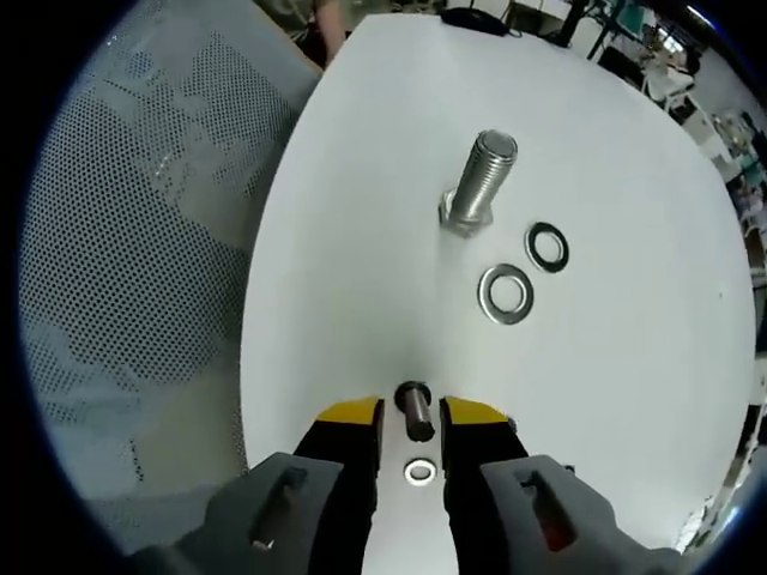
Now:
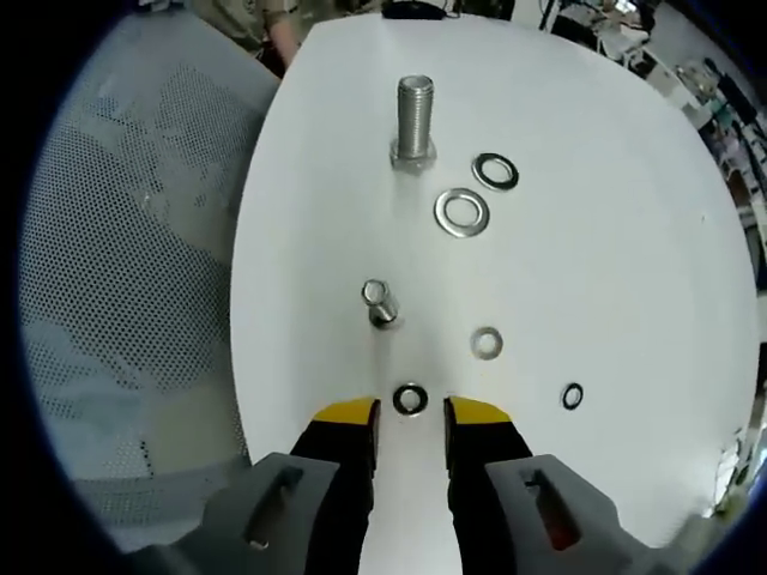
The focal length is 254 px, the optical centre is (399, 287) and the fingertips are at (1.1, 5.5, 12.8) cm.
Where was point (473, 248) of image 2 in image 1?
[509, 334]
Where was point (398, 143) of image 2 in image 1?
[453, 198]
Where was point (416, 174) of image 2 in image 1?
[465, 237]
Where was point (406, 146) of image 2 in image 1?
[462, 209]
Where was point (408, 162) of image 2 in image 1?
[459, 224]
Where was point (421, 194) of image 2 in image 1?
[466, 262]
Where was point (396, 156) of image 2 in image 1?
[446, 213]
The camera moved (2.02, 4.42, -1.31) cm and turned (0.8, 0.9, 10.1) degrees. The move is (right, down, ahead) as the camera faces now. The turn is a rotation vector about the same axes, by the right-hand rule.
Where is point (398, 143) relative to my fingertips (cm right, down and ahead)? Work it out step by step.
Same point in image 1: (453, 198)
Lens distortion: too large to triangulate
Depth by eye ≈ 15.0 cm
Right of the camera ≈ -0.1 cm
Down from the camera ≈ -9.7 cm
Offset = (right, down, depth) − fingertips = (-0.1, -9.7, 15.0) − (1.1, 5.5, 12.8) = (-1.2, -15.2, 2.2) cm
Would the fingertips close on that exact spot? no
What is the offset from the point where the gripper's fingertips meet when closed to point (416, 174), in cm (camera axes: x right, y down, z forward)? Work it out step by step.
Same point in image 1: (465, 237)
Lens distortion: too large to triangulate
Depth by eye ≈ 16.4 cm
Right of the camera ≈ 1.1 cm
Down from the camera ≈ -7.9 cm
Offset = (right, down, depth) − fingertips = (1.1, -7.9, 16.4) − (1.1, 5.5, 12.8) = (0.0, -13.4, 3.6) cm
Would the fingertips close on that exact spot? no
